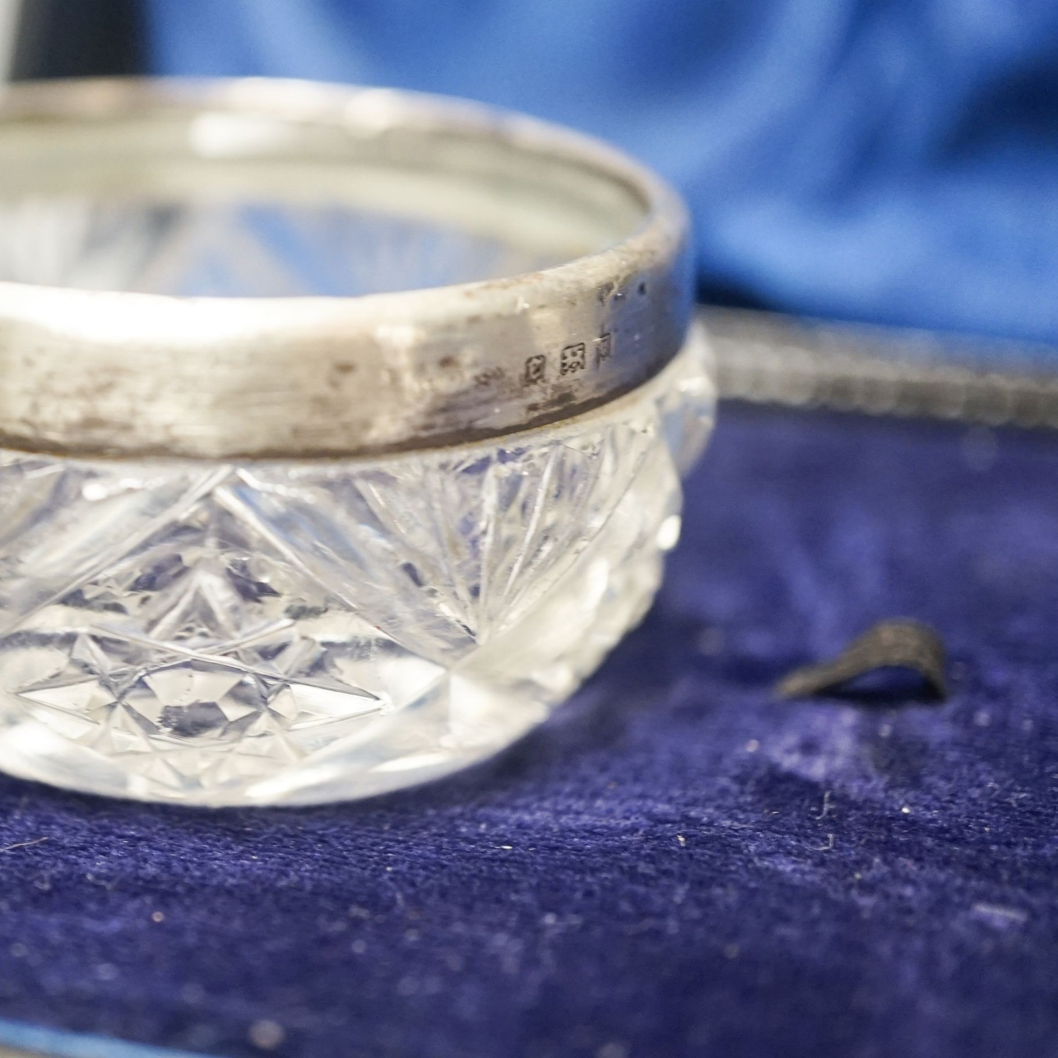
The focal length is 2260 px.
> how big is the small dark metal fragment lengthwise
around 12 millimetres
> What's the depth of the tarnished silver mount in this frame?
Close to 120 millimetres.
